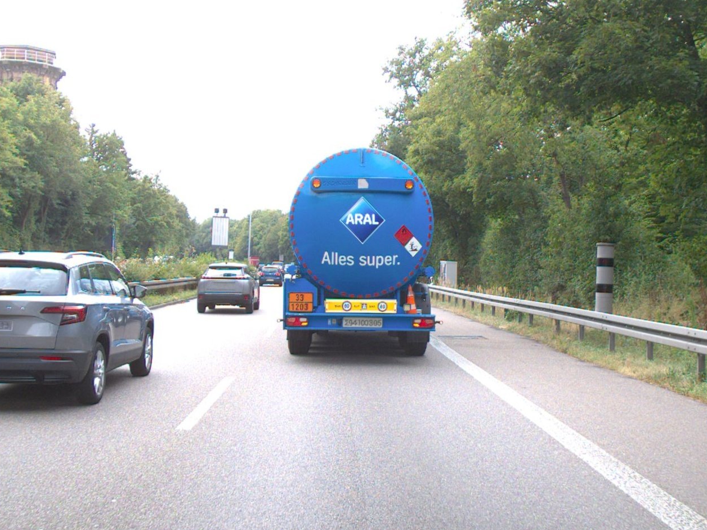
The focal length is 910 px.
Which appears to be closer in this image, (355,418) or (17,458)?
(17,458)

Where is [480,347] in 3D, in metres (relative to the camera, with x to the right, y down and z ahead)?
(2.54, 1.56, 18.09)

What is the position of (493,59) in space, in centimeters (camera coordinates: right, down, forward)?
(325, -457, 2118)

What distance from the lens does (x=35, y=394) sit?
834 cm

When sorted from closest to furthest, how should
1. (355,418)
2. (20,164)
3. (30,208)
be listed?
1. (355,418)
2. (20,164)
3. (30,208)

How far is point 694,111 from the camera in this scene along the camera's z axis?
73.7 feet

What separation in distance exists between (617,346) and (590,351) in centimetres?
50

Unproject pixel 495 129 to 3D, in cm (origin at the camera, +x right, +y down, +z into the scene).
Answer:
(503, -458, 3219)

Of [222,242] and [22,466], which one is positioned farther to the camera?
[222,242]

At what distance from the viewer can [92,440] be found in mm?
8082

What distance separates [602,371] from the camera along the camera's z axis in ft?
46.0

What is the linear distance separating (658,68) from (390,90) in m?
62.8

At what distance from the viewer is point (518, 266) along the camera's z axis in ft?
126

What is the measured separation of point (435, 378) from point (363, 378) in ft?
3.50

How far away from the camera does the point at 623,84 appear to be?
19.4 metres

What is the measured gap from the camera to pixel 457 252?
2200 inches

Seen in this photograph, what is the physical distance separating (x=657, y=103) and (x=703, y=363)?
8975mm

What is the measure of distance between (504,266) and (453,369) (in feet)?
93.0

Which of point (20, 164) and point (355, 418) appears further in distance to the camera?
point (20, 164)

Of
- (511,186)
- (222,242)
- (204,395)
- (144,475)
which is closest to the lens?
(144,475)

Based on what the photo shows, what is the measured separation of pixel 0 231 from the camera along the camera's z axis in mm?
70350

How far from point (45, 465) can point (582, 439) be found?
4.68 metres

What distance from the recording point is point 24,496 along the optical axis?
19.8 feet
